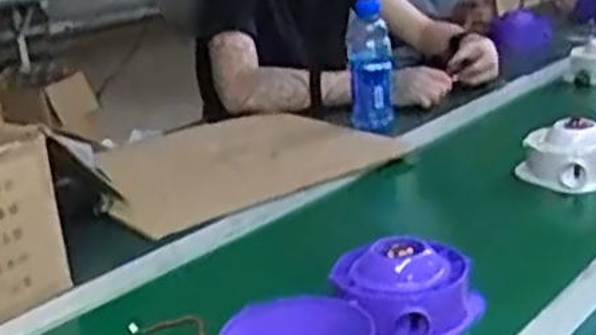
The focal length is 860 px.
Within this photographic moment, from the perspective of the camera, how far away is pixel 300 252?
1.181 m

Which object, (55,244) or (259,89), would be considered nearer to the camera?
(55,244)

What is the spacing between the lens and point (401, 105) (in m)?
1.481

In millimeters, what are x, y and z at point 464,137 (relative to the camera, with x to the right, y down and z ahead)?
(272, -49, 1393)

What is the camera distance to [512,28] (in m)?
1.928

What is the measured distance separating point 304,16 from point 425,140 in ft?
1.535

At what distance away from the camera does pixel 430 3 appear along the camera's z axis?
230.4 centimetres

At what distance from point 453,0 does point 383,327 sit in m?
1.565

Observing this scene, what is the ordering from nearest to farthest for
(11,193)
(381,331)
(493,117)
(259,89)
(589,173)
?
(381,331)
(11,193)
(589,173)
(493,117)
(259,89)

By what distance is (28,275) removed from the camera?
2.832 feet

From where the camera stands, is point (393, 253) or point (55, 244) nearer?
point (393, 253)

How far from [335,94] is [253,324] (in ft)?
2.483

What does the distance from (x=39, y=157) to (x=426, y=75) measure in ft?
2.474

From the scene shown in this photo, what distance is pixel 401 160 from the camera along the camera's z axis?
134.4 centimetres

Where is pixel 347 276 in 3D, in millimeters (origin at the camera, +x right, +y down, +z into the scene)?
(47, 103, 803)

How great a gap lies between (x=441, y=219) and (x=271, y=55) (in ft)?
1.534

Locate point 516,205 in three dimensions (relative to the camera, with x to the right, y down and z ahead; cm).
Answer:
(33.3, 5.8, 129.1)

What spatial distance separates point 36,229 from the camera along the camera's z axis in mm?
858

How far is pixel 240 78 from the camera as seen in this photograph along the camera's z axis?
4.970 feet

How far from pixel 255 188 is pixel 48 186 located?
1.614 feet

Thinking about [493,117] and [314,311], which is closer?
[314,311]

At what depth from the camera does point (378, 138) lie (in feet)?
4.389

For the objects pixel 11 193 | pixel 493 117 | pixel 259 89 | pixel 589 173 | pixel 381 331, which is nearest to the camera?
pixel 381 331
